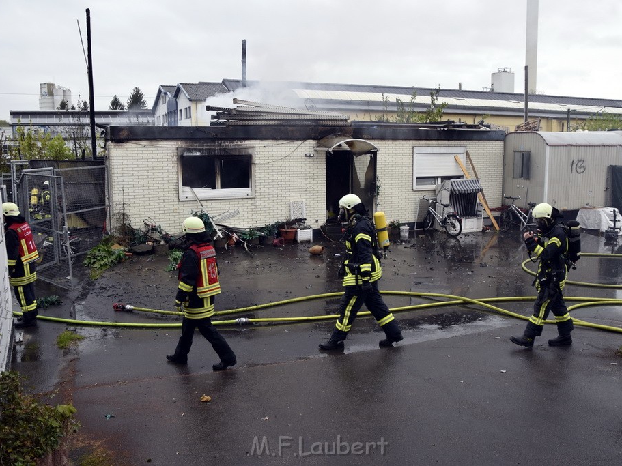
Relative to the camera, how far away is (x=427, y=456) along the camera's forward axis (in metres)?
4.55

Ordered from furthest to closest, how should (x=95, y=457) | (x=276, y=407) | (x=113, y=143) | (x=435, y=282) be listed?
(x=113, y=143) → (x=435, y=282) → (x=276, y=407) → (x=95, y=457)

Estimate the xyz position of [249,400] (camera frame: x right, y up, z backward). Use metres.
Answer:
(-0.61, -1.67, -5.74)

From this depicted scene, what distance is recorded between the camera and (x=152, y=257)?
527 inches

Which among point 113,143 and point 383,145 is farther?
point 383,145

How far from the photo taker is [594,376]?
20.4ft

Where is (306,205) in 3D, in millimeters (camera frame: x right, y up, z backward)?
(-133, 787, -16128)

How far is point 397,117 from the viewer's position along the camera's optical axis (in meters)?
28.9

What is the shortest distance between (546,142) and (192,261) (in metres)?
14.4

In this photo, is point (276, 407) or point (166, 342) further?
point (166, 342)

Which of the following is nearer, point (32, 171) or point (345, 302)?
point (345, 302)

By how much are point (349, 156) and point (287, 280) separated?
683 centimetres

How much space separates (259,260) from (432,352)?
6884mm

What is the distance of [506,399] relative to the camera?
5619mm

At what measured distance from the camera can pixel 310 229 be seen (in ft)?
51.8

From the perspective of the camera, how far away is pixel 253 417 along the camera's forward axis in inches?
210

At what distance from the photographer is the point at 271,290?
10527 mm

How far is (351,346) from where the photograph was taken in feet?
24.7

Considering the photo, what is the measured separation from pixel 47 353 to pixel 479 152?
14984mm

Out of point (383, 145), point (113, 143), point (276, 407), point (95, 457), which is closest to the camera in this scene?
point (95, 457)

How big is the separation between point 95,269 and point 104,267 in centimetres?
21

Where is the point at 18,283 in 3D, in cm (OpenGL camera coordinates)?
(-415, -72, -821)

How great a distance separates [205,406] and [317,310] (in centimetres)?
380
